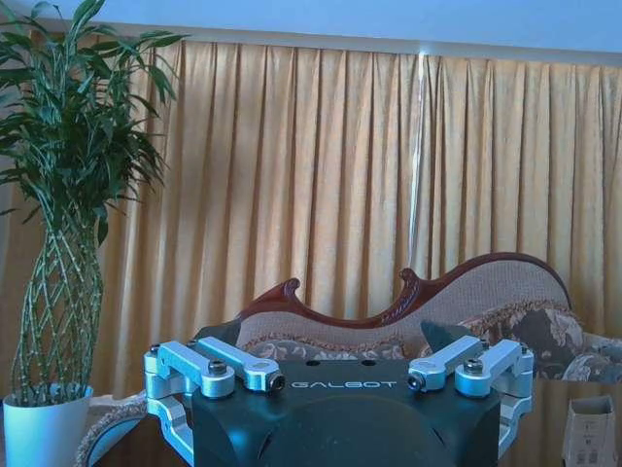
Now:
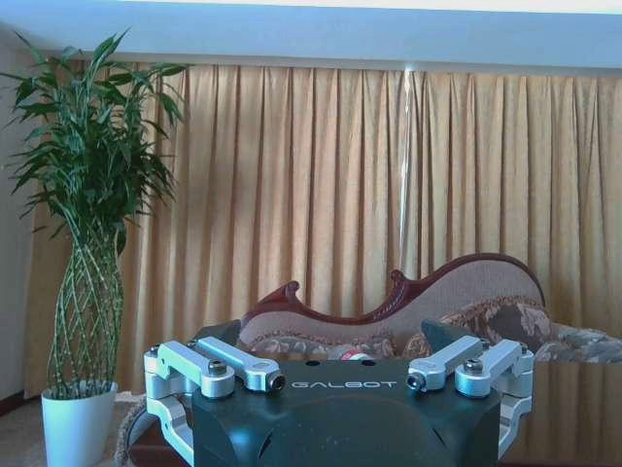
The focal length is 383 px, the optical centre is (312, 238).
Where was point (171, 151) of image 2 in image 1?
[162, 132]
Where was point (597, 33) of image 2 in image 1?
out of view
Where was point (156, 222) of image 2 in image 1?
[146, 210]
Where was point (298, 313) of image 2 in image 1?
[298, 314]
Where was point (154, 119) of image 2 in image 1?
[145, 97]
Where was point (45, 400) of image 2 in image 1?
[7, 407]
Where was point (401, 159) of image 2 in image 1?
[413, 149]
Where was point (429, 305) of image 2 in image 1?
[443, 309]
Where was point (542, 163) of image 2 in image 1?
[564, 159]
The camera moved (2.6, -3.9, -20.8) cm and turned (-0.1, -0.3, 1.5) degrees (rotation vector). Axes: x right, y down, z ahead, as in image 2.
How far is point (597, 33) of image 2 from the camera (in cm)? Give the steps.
In image 1: out of view, so can't triangulate
Depth by eye ≈ 203.0 cm
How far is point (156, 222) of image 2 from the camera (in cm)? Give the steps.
In image 1: (146, 210)
Lens distortion: small
Without the rotation = (146, 210) rotated by (0.1, 0.3, -1.5) degrees = (148, 214)
Disparity in x = 148 − 156 = -8 px, too small to triangulate
Depth by eye ≈ 258.5 cm
